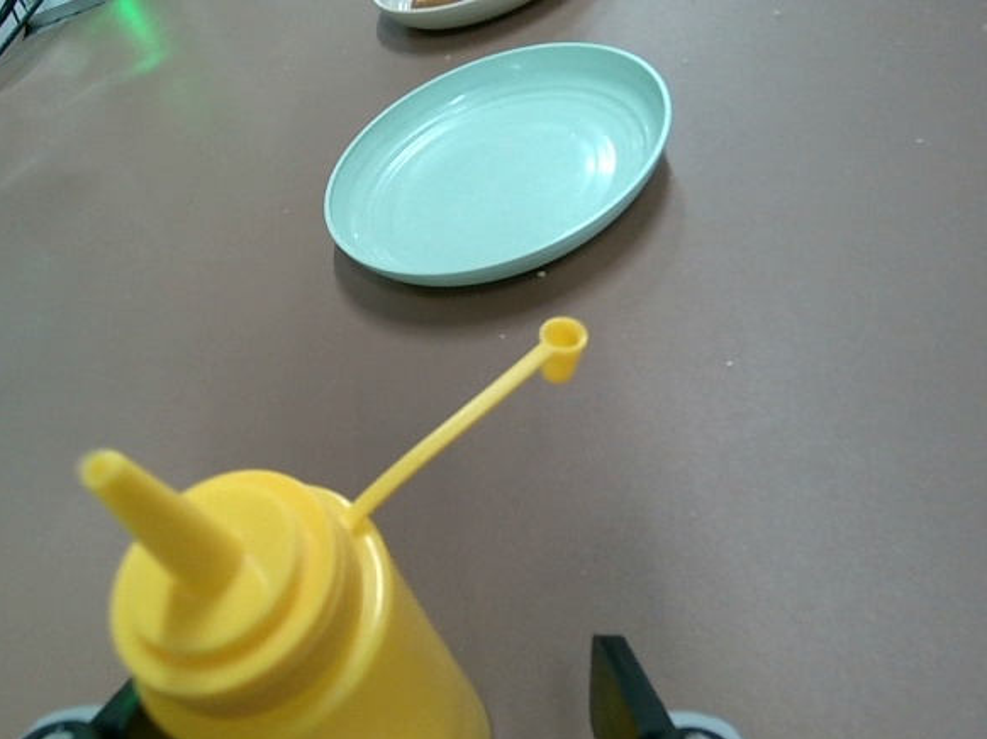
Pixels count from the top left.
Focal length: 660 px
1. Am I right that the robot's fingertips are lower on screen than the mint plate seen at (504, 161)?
Yes.
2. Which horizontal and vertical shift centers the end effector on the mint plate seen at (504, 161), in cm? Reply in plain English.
Translate 4.6 cm right and 17.9 cm up.
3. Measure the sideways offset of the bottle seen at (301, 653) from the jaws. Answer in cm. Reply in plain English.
1.0 cm left to line up with the bottle seen at (301, 653).
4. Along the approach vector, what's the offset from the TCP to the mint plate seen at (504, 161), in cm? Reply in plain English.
Around 24.5 cm to go.
